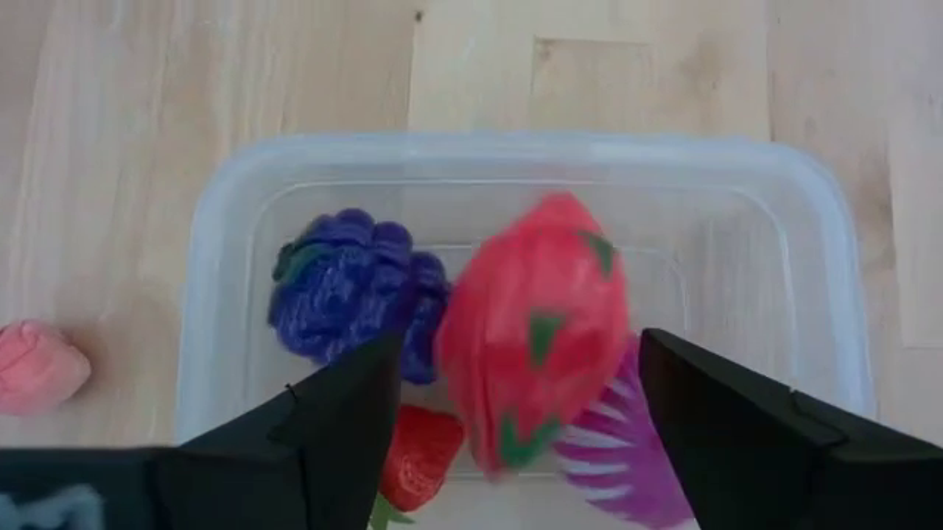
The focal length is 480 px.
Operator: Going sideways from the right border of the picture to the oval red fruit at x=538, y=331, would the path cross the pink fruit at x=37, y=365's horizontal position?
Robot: no
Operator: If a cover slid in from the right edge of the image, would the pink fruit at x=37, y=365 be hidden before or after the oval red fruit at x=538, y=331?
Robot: after
